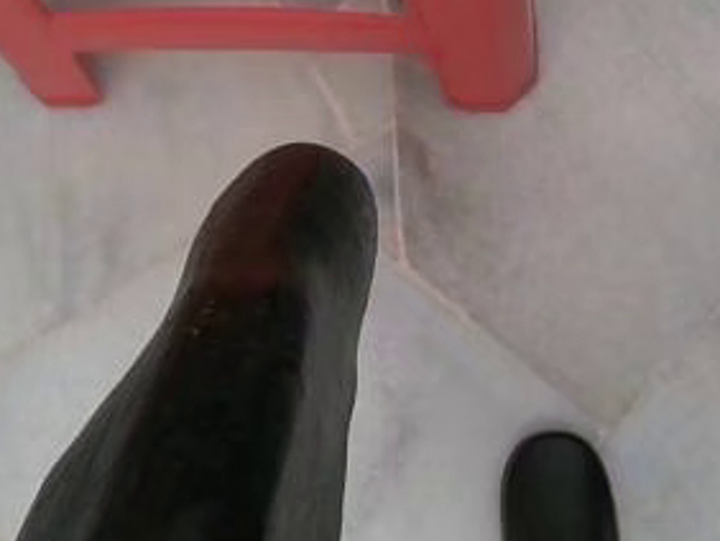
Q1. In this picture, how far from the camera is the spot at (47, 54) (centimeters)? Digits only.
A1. 62.5

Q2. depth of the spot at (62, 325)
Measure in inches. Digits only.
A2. 28.0

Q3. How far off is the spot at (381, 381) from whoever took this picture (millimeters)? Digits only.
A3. 681

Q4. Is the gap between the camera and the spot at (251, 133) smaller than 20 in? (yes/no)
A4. no

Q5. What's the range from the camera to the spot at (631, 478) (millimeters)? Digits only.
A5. 654

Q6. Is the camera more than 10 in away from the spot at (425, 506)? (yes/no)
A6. yes

